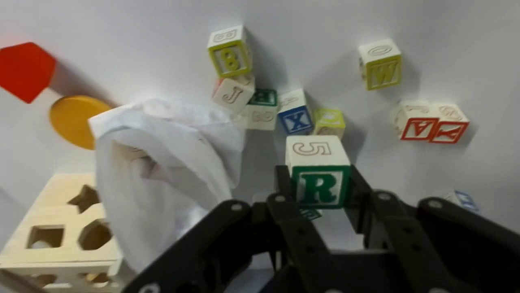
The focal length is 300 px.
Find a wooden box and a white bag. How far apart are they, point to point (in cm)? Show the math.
Wooden box: at (69, 244), depth: about 32.0 cm
White bag: at (195, 146), depth: about 24.3 cm
Difference in the image plane: about 18.4 cm
Depth difference = 32.0 - 24.3 = 7.7 cm
Total distance = sqrt(difference in the image plane^2 + depth difference^2) = sqrt(18.4^2 + 7.7^2) = 19.9 cm
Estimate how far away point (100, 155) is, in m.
0.221
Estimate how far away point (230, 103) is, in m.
0.281
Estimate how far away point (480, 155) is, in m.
0.366
